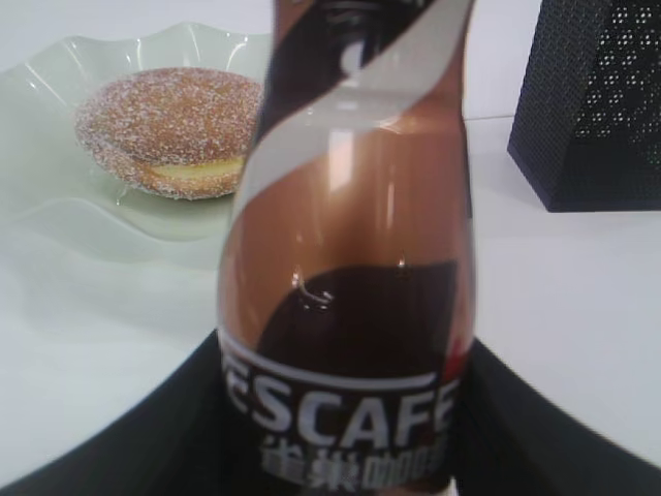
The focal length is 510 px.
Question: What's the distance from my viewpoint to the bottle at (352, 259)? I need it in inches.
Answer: Approximately 3.1 inches

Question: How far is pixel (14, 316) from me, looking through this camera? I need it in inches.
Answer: Approximately 8.0 inches

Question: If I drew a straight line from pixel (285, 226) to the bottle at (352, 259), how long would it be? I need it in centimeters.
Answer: Approximately 1.2 centimeters

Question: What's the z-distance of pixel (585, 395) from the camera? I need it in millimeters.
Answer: Approximately 175 millimeters

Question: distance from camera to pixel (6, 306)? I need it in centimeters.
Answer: Approximately 20.7 centimeters

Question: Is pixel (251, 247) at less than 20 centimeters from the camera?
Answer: Yes

